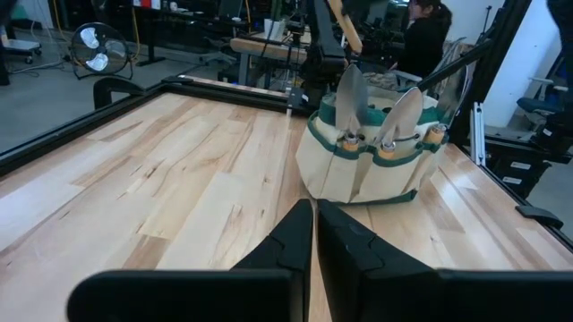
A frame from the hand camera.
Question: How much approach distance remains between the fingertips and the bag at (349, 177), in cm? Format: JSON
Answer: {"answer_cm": 24.3}

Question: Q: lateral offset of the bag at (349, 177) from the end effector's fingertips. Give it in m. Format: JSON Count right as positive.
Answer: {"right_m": 0.066}

